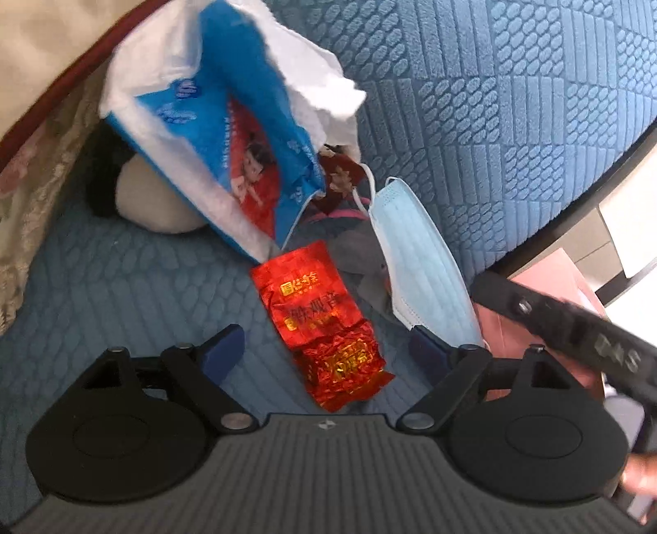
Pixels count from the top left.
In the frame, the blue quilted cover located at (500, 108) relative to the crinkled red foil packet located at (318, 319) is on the right.
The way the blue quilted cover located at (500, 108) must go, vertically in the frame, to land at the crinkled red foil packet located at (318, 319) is down.
